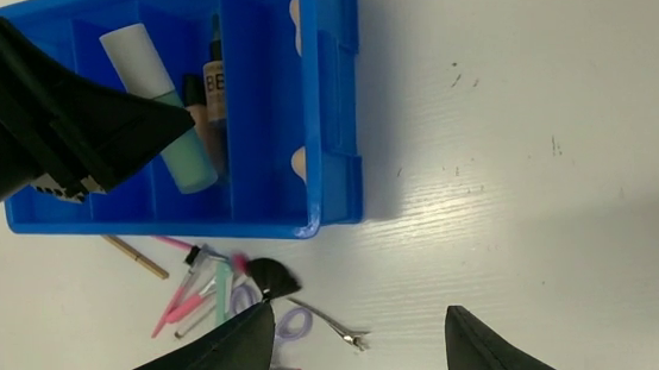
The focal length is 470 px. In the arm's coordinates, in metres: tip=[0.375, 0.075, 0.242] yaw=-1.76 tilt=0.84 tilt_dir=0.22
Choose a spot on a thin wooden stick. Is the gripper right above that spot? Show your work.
Thin wooden stick: at (135, 257)
Going straight down, the gripper lands at: (491, 247)
Gap right in the picture ≈ -0.372 m
Gap up in the picture ≈ -0.024 m
Picture right, in the arm's axes = (cos(yaw), sin(yaw)) = (cos(-1.76), sin(-1.76)) = (-0.188, -0.982)
Picture up, in the arm's axes = (-sin(yaw), cos(yaw)) = (0.982, -0.188)
Move = gap right * picture right + gap up * picture up = -0.372 * (-0.188, -0.982) + (-0.024) * (0.982, -0.188) = (0.046, 0.370) m
New position = tip + move = (0.375, 0.075) + (0.046, 0.370) = (0.421, 0.445) m
Distance to move = sqrt(0.046^2 + 0.370^2) = 0.373 m
Lined up (within 0.02 m)? 0.373 >= 0.02, so no
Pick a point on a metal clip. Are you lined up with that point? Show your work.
Metal clip: at (339, 328)
Going straight down, the gripper lands at: (491, 247)
Gap right in the picture ≈ -0.131 m
Gap up in the picture ≈ -0.077 m
Picture right, in the arm's axes = (cos(yaw), sin(yaw)) = (cos(-1.76), sin(-1.76)) = (-0.188, -0.982)
Picture up, in the arm's axes = (-sin(yaw), cos(yaw)) = (0.982, -0.188)
Move = gap right * picture right + gap up * picture up = -0.131 * (-0.188, -0.982) + (-0.077) * (0.982, -0.188) = (-0.051, 0.143) m
New position = tip + move = (0.375, 0.075) + (-0.051, 0.143) = (0.324, 0.218) m
Distance to move = sqrt((-0.051)^2 + 0.143^2) = 0.152 m
Lined up (within 0.02 m)? 0.152 >= 0.02, so no
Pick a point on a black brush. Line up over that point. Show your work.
Black brush: at (271, 277)
Going straight down, the gripper lands at: (491, 247)
Gap right in the picture ≈ -0.197 m
Gap up in the picture ≈ -0.035 m
Picture right, in the arm's axes = (cos(yaw), sin(yaw)) = (cos(-1.76), sin(-1.76)) = (-0.188, -0.982)
Picture up, in the arm's axes = (-sin(yaw), cos(yaw)) = (0.982, -0.188)
Move = gap right * picture right + gap up * picture up = -0.197 * (-0.188, -0.982) + (-0.035) * (0.982, -0.188) = (0.003, 0.200) m
New position = tip + move = (0.375, 0.075) + (0.003, 0.200) = (0.378, 0.275) m
Distance to move = sqrt(0.003^2 + 0.200^2) = 0.200 m
Already lined up (within 0.02 m)? 0.200 >= 0.02, so no
